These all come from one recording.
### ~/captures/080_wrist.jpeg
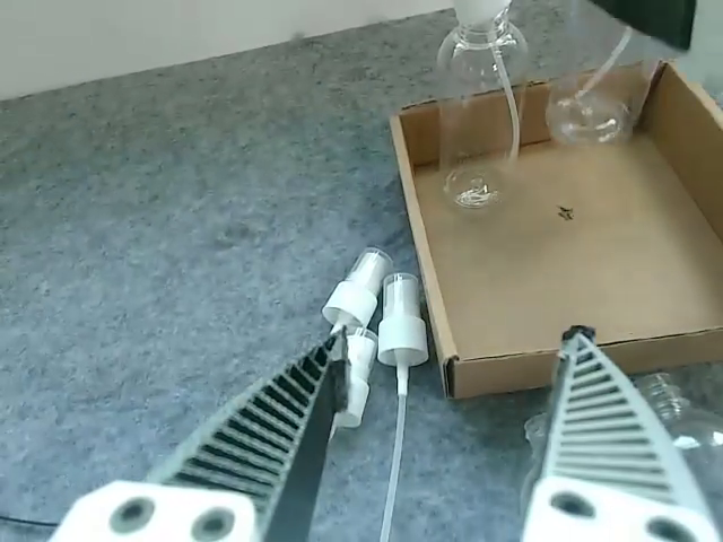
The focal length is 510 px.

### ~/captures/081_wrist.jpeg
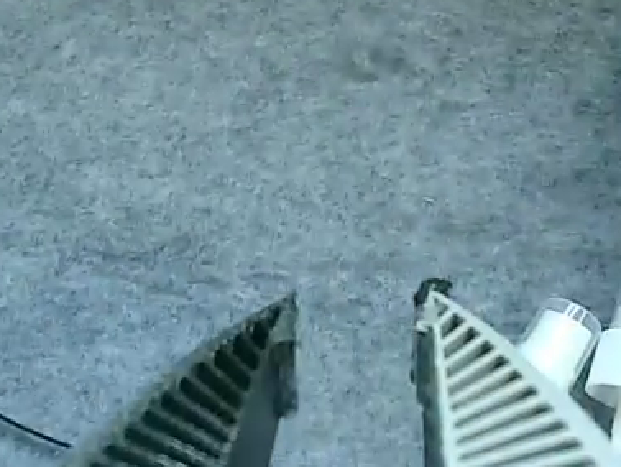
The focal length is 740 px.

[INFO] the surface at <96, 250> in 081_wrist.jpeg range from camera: 241 mm
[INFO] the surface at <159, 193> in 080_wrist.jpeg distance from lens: 336 mm
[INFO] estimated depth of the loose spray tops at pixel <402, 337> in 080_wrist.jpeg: 226 mm
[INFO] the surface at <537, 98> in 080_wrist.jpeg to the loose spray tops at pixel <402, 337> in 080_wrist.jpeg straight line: 156 mm
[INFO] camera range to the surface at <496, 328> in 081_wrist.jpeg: 217 mm
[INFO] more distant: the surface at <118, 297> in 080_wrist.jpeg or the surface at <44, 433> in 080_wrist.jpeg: the surface at <118, 297> in 080_wrist.jpeg
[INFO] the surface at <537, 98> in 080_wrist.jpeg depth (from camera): 281 mm
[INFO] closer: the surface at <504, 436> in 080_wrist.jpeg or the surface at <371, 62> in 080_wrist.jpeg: the surface at <504, 436> in 080_wrist.jpeg
